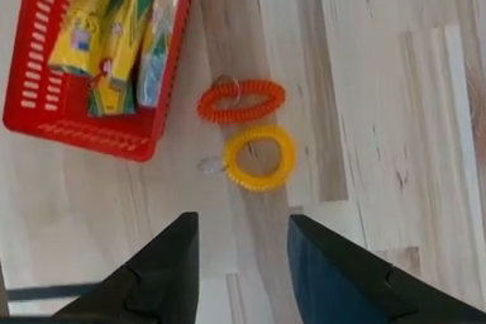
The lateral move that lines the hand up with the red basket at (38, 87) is 14 cm left.
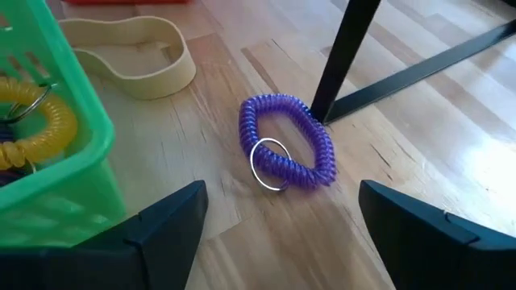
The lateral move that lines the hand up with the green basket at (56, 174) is 5 cm left.
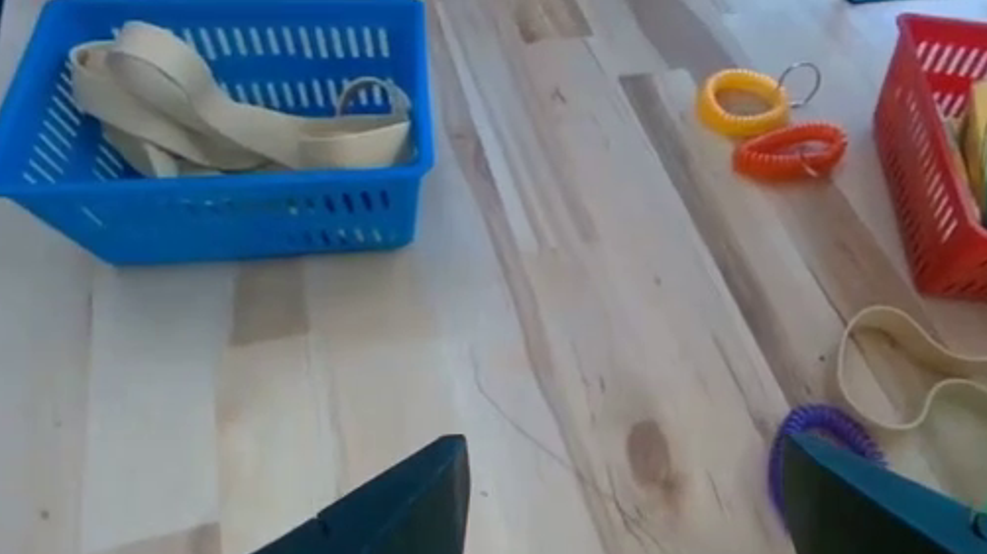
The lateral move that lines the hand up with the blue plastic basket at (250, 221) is 14 cm left.
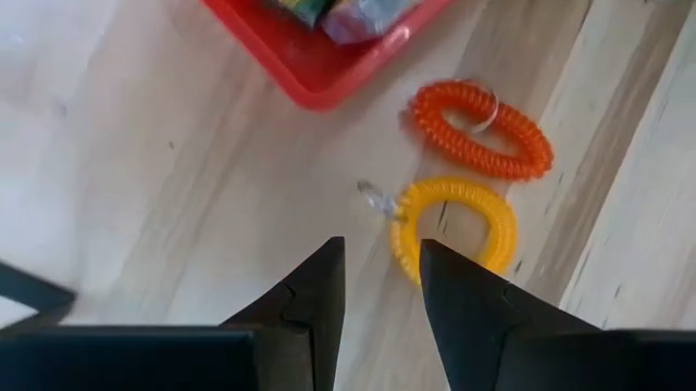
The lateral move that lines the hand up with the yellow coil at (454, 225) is 3 cm right.
